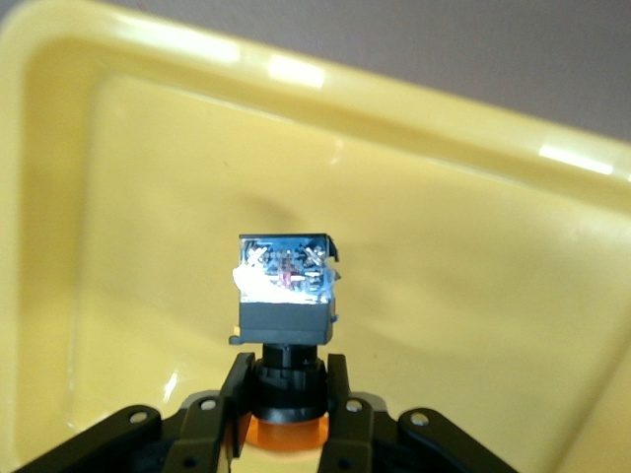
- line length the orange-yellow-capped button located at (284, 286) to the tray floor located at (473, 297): 108 mm
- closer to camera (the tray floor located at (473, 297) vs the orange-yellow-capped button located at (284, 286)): the orange-yellow-capped button
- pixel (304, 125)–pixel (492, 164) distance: 86 mm
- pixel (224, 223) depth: 193 mm
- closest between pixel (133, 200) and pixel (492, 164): pixel (492, 164)
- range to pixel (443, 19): 159 mm
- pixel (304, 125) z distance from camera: 176 mm
